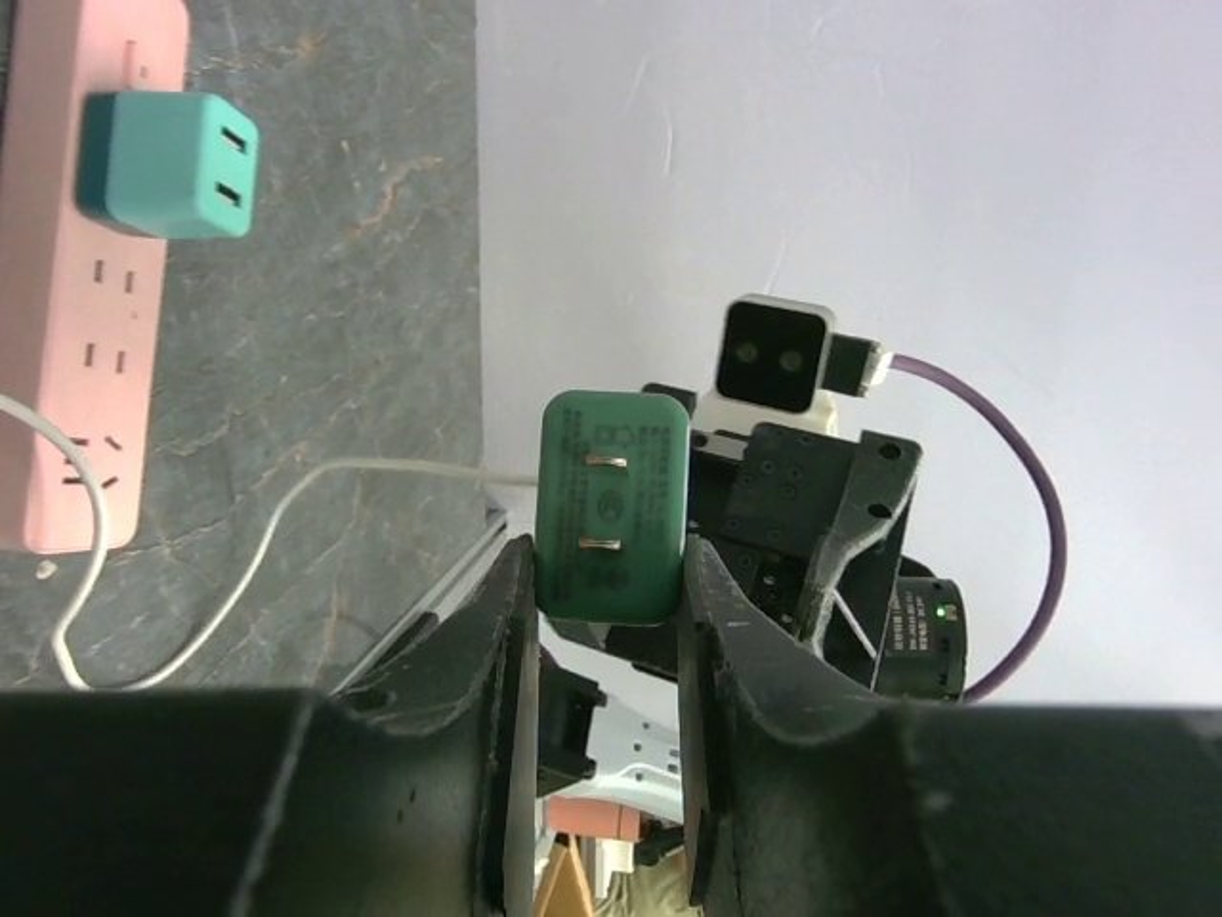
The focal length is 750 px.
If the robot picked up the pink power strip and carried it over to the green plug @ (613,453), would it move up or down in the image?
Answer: down
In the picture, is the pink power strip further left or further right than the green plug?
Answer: left
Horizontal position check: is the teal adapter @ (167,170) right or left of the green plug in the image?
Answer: left
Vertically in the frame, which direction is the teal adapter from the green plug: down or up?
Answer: up
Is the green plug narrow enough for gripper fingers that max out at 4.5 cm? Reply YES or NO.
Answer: YES.
